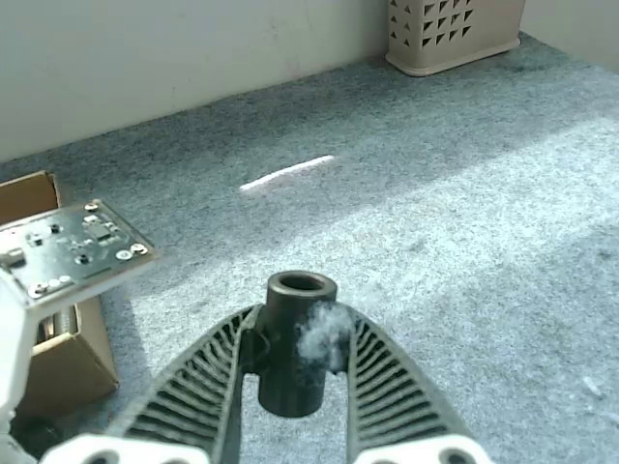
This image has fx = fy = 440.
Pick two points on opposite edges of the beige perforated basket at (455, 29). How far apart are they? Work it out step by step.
Real span: about 14.1 cm
Edges: (388, 38), (517, 38)
Apparent span = 517 - 388 = 129 px
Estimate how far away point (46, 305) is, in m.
0.126
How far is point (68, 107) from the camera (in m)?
0.401
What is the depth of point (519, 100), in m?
0.407
